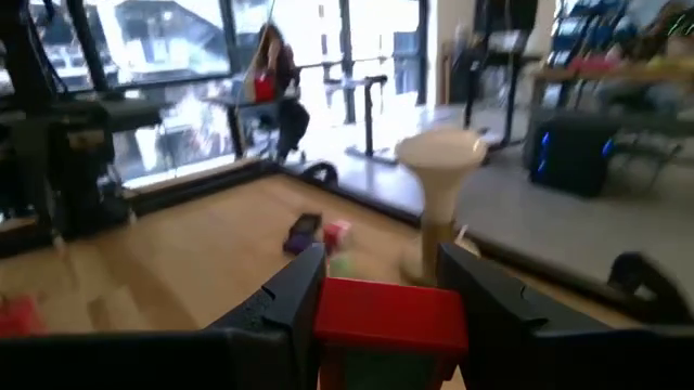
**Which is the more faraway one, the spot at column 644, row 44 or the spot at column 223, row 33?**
the spot at column 223, row 33

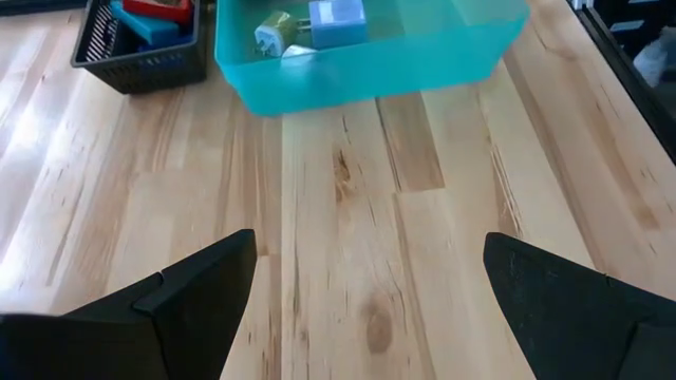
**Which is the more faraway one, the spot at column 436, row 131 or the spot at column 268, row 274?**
the spot at column 436, row 131

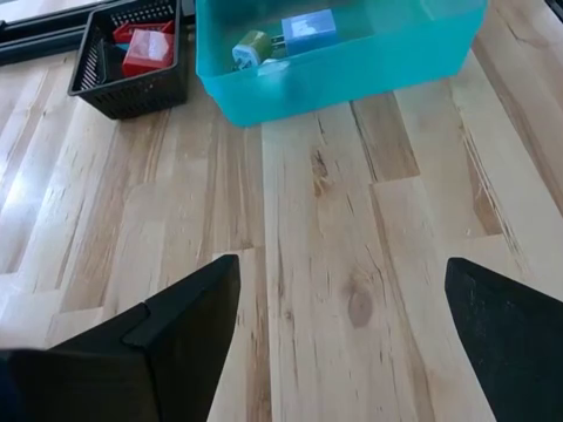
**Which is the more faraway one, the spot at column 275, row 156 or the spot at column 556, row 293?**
the spot at column 275, row 156

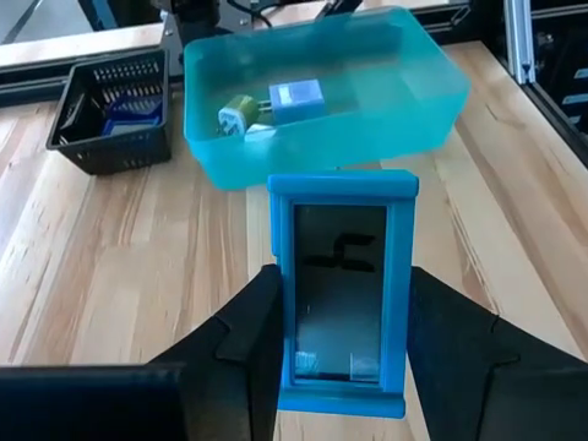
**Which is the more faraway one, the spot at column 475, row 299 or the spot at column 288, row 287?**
the spot at column 475, row 299

